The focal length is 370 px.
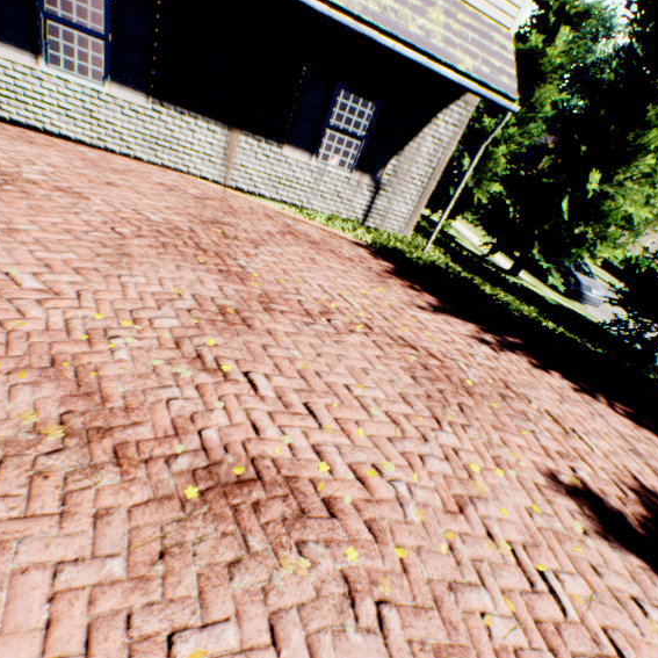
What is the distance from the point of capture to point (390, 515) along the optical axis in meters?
2.72

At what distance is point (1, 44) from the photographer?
6.13 m

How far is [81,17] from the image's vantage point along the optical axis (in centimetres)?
903

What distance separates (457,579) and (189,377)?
2.58 meters

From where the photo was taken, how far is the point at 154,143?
24.5 ft

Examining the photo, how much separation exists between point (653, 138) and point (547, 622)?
13851mm

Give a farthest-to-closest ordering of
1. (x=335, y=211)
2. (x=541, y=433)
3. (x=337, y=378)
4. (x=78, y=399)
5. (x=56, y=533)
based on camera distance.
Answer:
1. (x=335, y=211)
2. (x=541, y=433)
3. (x=337, y=378)
4. (x=78, y=399)
5. (x=56, y=533)

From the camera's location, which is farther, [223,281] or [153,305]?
[223,281]

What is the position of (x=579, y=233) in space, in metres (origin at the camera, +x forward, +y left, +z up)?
(12.46, -8.17, 3.09)

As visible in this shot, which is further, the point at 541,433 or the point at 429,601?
the point at 541,433

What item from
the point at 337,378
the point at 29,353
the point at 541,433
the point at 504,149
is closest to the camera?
the point at 29,353

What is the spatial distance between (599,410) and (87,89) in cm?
1004

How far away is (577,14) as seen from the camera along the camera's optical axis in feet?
47.2

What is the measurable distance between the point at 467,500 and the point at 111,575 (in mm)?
2628

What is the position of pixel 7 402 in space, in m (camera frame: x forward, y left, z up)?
(2.52, 2.25, -0.51)

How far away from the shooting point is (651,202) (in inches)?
488

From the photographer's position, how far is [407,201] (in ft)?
30.9

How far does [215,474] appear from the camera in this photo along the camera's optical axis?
100 inches

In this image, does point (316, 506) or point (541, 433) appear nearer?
point (316, 506)

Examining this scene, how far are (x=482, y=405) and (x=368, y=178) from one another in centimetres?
630

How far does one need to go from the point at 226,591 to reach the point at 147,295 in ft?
10.2

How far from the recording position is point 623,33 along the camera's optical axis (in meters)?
64.0

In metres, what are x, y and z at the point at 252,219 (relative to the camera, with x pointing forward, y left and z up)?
(7.07, 1.46, 2.06)
